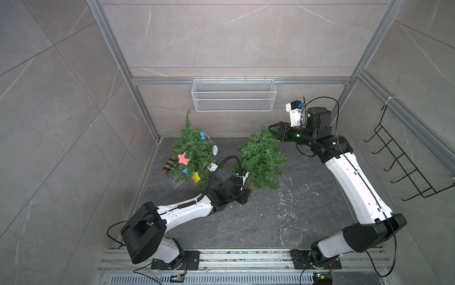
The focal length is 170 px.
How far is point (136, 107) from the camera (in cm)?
103.1
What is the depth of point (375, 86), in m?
0.785
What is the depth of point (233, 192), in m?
0.650
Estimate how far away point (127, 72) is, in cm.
88.5
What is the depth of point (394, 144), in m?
0.718
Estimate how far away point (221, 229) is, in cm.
83.8
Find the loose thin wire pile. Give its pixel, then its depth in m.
(289, 217), 0.873 m
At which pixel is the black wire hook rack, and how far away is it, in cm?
(426, 190), 59.6 cm
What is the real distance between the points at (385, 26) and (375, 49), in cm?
8.7
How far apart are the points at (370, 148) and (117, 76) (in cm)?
130.4
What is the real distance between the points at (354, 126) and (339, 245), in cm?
68.9
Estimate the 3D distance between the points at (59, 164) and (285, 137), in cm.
76.1
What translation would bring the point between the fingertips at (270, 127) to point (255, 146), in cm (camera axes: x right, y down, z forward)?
-5.8, 7.7, 2.2
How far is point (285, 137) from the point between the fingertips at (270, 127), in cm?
10.7
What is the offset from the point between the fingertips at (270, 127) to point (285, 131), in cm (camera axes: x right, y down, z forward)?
3.1, 2.9, -9.8
